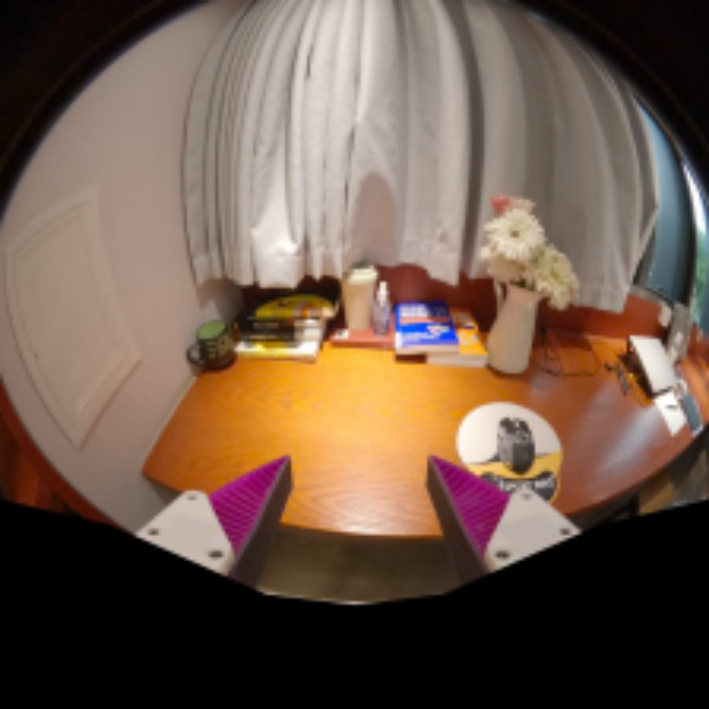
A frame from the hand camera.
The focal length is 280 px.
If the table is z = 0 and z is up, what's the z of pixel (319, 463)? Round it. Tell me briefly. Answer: Relative to the table, the height of pixel (319, 463) is 0.00 meters.
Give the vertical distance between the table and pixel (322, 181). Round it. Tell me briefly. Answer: Measured up from the table, pixel (322, 181) is at 0.40 meters.
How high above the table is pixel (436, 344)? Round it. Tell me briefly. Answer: Relative to the table, the height of pixel (436, 344) is 0.06 meters.
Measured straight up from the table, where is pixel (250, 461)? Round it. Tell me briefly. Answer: Measured up from the table, pixel (250, 461) is at 0.00 meters.
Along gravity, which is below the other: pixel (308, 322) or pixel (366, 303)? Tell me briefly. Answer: The one that's lower is pixel (308, 322).
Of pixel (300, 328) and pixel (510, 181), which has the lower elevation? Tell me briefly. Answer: The one that's lower is pixel (300, 328).
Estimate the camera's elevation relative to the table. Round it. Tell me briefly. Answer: The camera is 0.41 meters above the table.
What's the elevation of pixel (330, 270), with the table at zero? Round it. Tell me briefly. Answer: Relative to the table, the height of pixel (330, 270) is 0.21 meters.
